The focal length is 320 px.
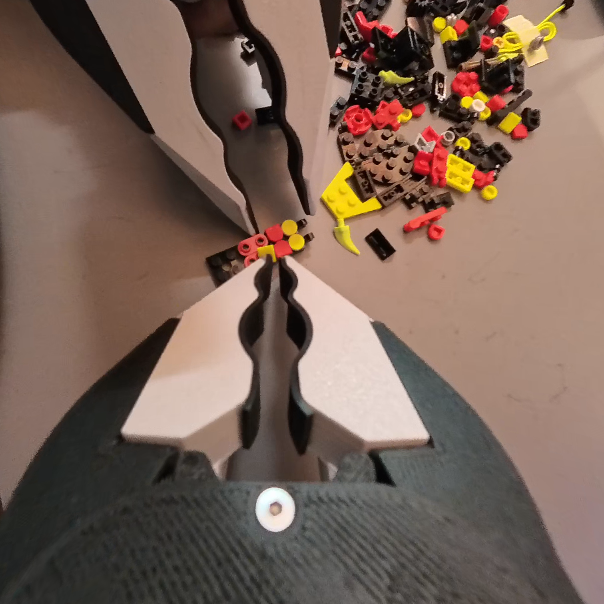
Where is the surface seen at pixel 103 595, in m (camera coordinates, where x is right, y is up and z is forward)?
(-0.026, -0.038, 0.042)

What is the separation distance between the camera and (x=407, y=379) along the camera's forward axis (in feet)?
0.261

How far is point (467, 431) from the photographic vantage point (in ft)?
0.229

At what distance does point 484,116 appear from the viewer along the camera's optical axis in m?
0.193

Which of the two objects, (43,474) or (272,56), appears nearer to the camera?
(43,474)

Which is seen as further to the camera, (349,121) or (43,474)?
(349,121)

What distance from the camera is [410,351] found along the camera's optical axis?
0.088 meters

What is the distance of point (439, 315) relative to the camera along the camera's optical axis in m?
0.179

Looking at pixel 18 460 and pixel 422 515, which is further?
pixel 18 460

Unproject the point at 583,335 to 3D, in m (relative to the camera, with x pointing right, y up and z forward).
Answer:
(0.153, -0.018, 0.192)

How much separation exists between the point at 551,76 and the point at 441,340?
185 millimetres

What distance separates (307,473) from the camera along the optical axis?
6.21 inches

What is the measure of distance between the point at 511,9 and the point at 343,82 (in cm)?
12.9

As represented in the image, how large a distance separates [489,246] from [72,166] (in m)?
0.228

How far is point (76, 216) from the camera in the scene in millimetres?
150

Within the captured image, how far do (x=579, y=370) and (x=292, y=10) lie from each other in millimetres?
220

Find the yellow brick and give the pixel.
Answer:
[265, 251]

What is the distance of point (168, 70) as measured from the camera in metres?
0.101
